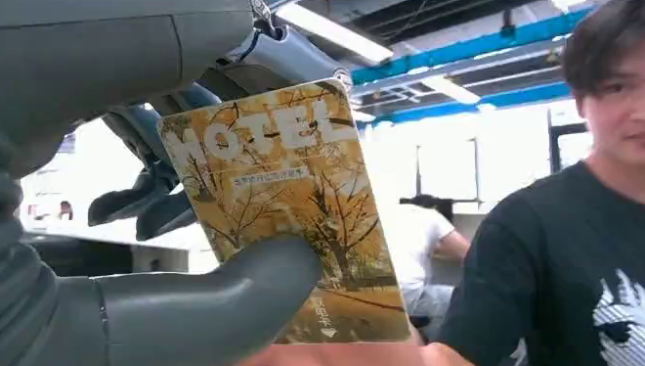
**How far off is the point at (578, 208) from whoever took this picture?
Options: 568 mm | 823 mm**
568 mm

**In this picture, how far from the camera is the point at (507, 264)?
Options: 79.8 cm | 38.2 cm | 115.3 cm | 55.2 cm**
55.2 cm

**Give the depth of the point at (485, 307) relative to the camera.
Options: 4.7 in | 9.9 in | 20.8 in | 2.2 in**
20.8 in

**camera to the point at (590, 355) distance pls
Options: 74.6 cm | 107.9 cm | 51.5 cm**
51.5 cm

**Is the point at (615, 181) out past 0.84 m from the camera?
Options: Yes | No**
No

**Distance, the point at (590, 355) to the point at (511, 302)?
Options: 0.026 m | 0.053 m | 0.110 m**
0.110 m

